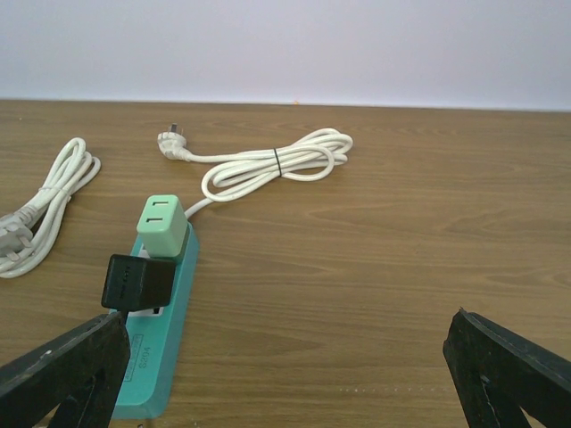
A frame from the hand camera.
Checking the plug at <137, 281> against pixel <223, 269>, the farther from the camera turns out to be pixel <223, 269>.
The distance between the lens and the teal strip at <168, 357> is 9.9 inches.
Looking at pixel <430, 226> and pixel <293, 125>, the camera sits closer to pixel <430, 226>.
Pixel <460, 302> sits 11.7 inches from the camera.
